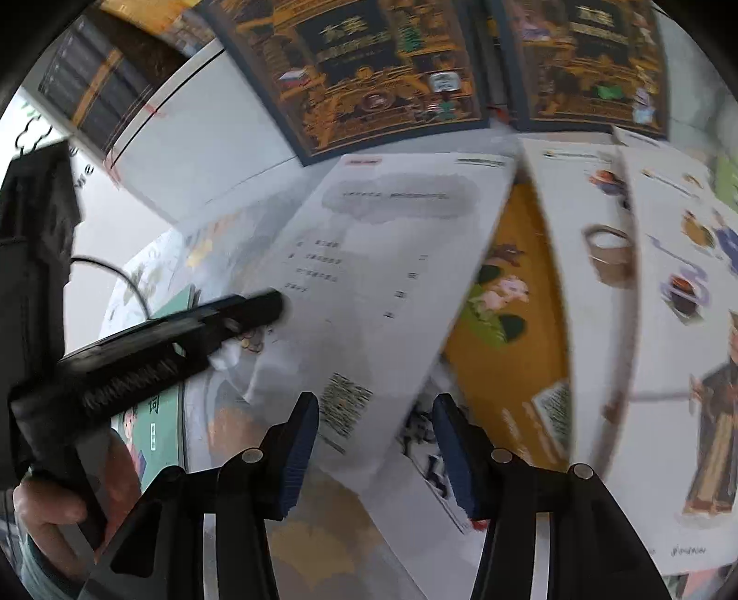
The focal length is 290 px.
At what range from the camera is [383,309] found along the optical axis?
0.481 feet

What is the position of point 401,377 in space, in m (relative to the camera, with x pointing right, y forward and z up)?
(0.014, 0.123, -0.034)

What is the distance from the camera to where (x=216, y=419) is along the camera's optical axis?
0.173 meters

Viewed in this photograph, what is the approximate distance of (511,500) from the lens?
0.168 feet

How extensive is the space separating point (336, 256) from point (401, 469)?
0.433 feet

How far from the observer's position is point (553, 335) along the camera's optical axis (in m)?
0.107

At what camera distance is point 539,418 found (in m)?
0.095

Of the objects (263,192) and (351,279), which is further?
(263,192)

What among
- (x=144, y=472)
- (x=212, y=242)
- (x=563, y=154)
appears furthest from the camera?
(x=212, y=242)

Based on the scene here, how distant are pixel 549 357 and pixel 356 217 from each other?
6.00 inches

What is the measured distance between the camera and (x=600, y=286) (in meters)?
0.098

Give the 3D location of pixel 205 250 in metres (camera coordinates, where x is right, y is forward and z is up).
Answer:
(-0.193, 0.297, 0.062)

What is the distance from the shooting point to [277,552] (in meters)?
0.115

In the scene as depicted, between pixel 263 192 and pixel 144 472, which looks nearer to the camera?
pixel 144 472

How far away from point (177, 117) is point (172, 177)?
106 millimetres

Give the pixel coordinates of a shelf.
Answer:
[96, 98]

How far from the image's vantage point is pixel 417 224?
16.9cm

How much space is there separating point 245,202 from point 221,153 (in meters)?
0.083
